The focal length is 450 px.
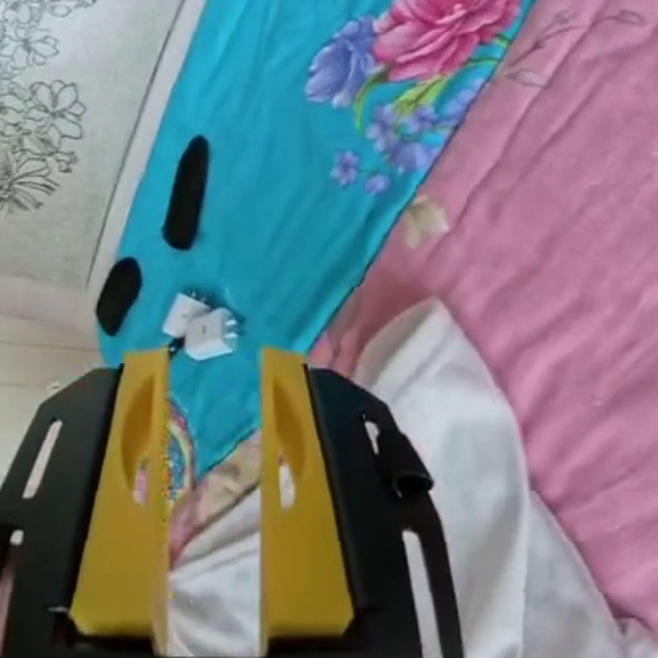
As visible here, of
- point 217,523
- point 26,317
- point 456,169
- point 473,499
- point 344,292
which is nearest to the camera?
point 473,499

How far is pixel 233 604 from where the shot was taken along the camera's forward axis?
1.113 feet

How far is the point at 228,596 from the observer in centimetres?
34.4

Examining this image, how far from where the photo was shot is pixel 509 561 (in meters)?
0.197

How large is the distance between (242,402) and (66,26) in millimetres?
559

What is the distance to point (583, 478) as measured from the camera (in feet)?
0.598

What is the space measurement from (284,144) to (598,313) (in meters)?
0.316

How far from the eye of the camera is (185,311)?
1.605 feet

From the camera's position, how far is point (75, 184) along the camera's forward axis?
0.616m

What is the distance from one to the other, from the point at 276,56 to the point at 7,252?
0.571 m

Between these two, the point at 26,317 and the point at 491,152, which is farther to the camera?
the point at 26,317

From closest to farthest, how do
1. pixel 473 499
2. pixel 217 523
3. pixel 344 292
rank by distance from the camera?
1. pixel 473 499
2. pixel 344 292
3. pixel 217 523

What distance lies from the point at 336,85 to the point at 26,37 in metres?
0.462

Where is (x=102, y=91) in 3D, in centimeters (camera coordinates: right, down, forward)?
(-31.1, -35.7, 54.4)

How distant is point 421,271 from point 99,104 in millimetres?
562

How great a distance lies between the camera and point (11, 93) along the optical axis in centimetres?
48.3

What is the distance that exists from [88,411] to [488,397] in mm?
191

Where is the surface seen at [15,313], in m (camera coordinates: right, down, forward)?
(-0.608, -0.039, 0.726)

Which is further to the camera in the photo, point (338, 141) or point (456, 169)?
point (338, 141)

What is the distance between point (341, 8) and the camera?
0.366m

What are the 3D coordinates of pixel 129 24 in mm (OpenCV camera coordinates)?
(-250, -433, 499)

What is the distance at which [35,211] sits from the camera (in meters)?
0.615

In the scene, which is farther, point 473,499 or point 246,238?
point 246,238
